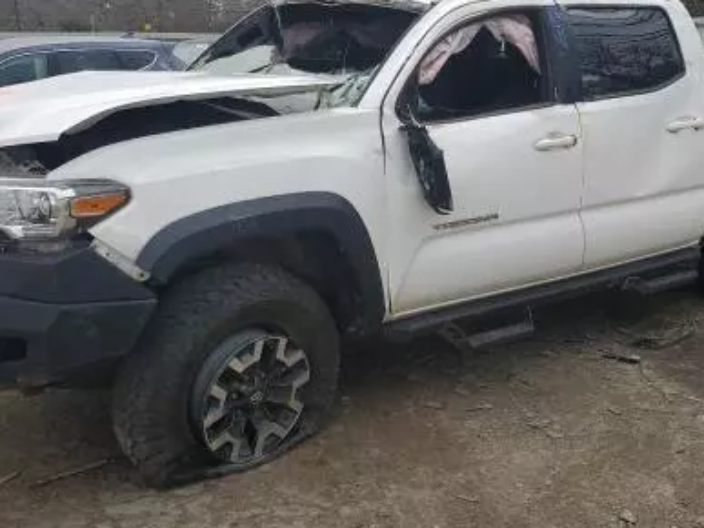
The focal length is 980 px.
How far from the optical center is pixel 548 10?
445cm

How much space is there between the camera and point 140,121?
353 cm

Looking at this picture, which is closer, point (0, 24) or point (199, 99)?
point (199, 99)

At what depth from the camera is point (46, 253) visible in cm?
318

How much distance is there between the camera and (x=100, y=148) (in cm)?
330

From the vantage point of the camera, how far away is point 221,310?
3.47m

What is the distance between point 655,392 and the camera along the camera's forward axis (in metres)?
4.57

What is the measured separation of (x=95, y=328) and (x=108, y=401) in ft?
4.48

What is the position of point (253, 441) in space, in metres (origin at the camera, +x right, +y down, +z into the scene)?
(-0.37, 0.67, 3.76)

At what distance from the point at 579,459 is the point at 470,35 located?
1.83 meters

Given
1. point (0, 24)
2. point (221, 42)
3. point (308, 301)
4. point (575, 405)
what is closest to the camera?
point (308, 301)

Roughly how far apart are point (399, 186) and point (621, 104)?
4.48 ft

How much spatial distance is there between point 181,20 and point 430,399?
35887 mm

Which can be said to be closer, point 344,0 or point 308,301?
point 308,301

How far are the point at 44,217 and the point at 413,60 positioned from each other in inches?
63.5

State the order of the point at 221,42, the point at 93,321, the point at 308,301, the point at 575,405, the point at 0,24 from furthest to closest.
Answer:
the point at 0,24
the point at 221,42
the point at 575,405
the point at 308,301
the point at 93,321

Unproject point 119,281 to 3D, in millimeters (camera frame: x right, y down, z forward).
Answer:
(-762, 56, 3228)

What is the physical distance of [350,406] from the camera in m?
4.41

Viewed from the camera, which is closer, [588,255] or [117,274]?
[117,274]

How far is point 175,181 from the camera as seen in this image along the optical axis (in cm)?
335

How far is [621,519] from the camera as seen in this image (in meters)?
3.44

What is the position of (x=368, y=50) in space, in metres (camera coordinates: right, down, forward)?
(0.07, -0.95, 4.30)

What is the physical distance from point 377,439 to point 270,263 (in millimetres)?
890
